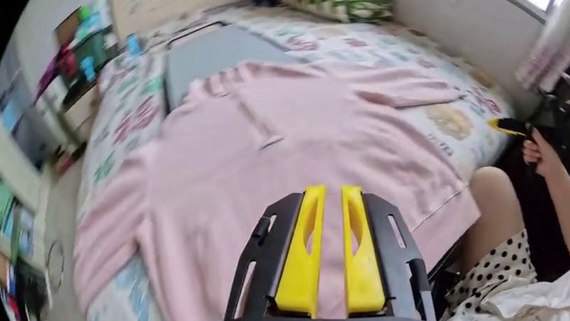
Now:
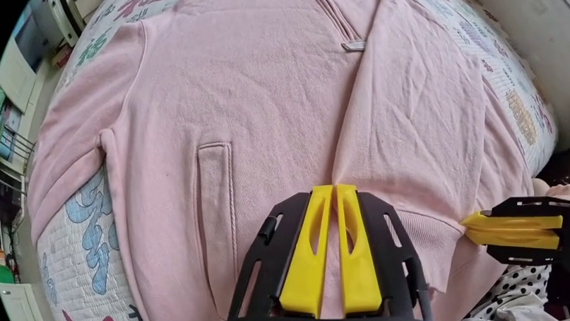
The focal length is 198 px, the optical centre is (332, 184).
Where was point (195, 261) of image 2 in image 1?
[203, 299]
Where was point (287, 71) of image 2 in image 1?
[232, 183]
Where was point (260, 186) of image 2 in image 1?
[228, 252]
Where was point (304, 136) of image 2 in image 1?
[246, 220]
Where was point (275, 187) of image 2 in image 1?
[236, 251]
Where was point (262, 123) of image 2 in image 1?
[224, 218]
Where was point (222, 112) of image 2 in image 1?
[203, 217]
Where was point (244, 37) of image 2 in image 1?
[205, 165]
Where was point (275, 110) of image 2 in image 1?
[229, 209]
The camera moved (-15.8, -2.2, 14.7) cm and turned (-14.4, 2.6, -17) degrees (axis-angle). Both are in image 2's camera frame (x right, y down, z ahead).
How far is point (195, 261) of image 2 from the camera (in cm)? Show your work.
Match in image 1: (203, 299)
Lens distortion: too large to triangulate
Estimated depth ~ 16.8 cm
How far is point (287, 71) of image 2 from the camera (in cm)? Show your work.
Match in image 1: (232, 183)
Lens distortion: too large to triangulate
Estimated depth ~ 23.1 cm
